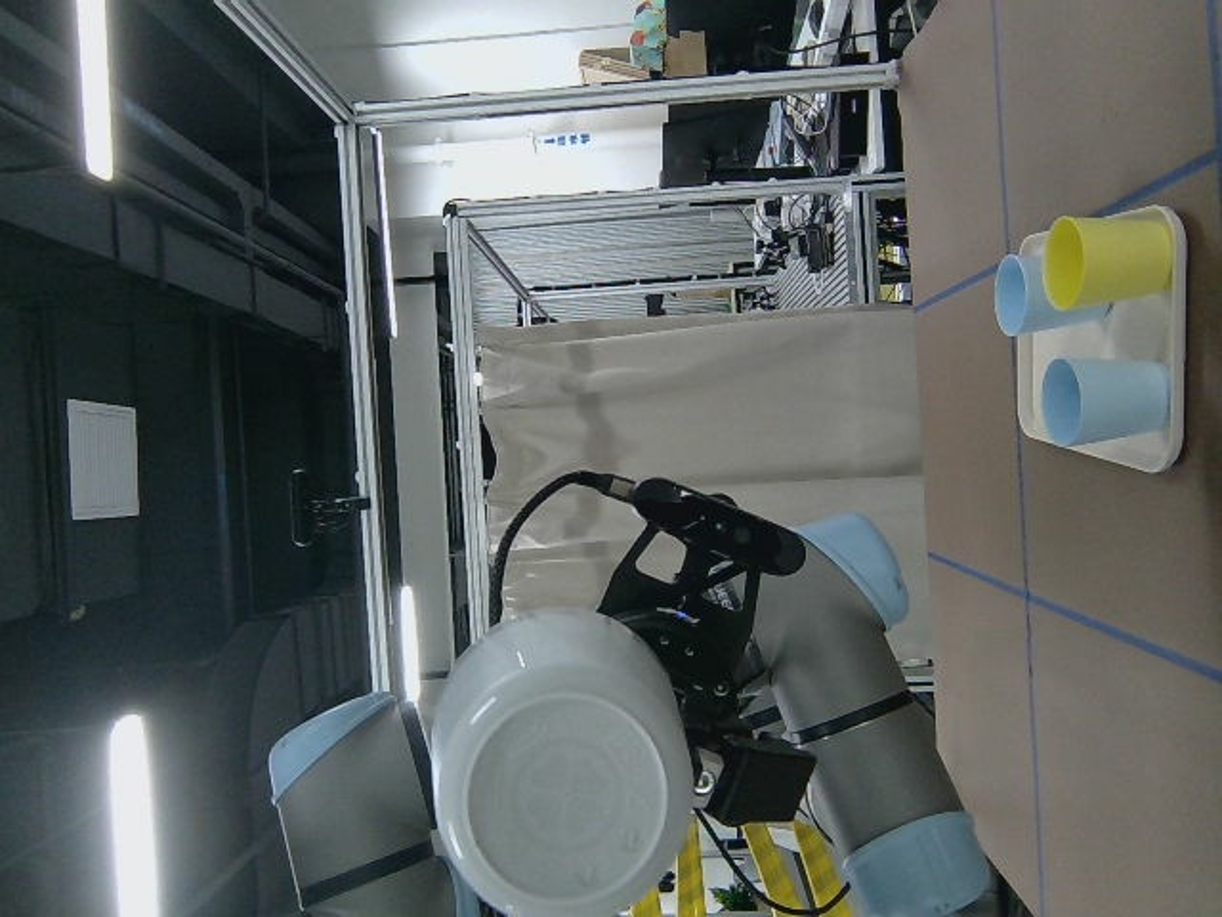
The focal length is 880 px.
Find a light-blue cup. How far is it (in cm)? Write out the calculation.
Pixel: (1096, 400)
Edge pixels: (1106, 360), (1106, 438)
Span in pixels = 438 − 360 = 78 px
Real span ≈ 6.4 cm
Depth = focal length × real span ÷ span in pixels = 880 × 6.4 ÷ 78 = 72.2 cm
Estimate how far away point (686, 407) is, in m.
2.017
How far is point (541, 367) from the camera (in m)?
2.045
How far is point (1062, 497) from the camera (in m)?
0.940
